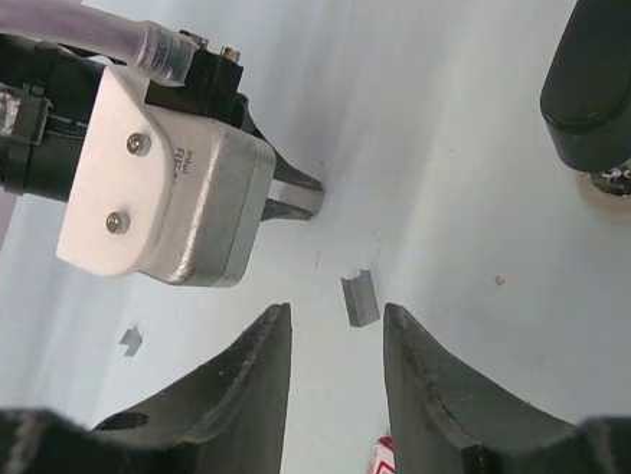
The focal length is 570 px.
Of the surface at column 359, row 20 and the surface at column 480, row 398, nearest the camera position is the surface at column 480, row 398.
The camera sees the surface at column 559, row 427 at a depth of 72 mm.
Comparing how far the surface at column 385, row 167 and the surface at column 432, row 407 are from the camera, the nearer is the surface at column 432, row 407.
The range from the camera to the surface at column 146, row 360 is 397 mm.
The surface at column 347, row 306 has a depth from the camera of 281 mm.
The surface at column 480, row 398 lies at a distance from the surface at column 359, row 20 of about 292 mm.
The 3D distance between the surface at column 385, row 167 and the surface at column 432, row 407 comes to 219 mm.
